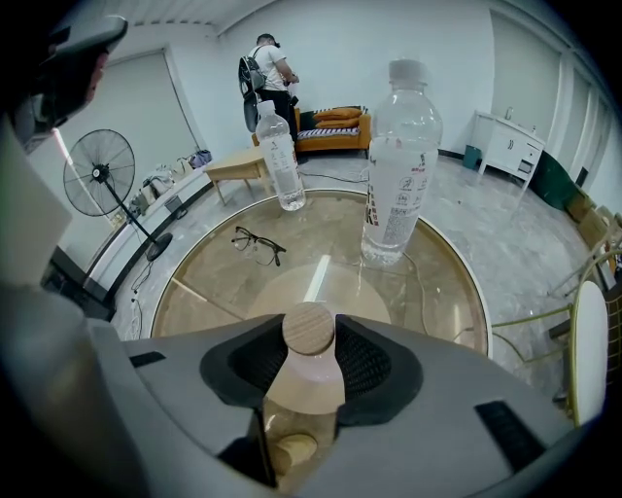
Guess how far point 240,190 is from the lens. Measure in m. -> 1.752 meters.
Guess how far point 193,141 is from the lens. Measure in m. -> 1.829 meters.
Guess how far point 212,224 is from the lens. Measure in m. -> 1.339 meters.
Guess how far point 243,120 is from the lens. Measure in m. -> 2.284 meters.
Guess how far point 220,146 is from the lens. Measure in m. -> 2.101 meters.
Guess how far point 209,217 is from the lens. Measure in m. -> 1.462 meters.
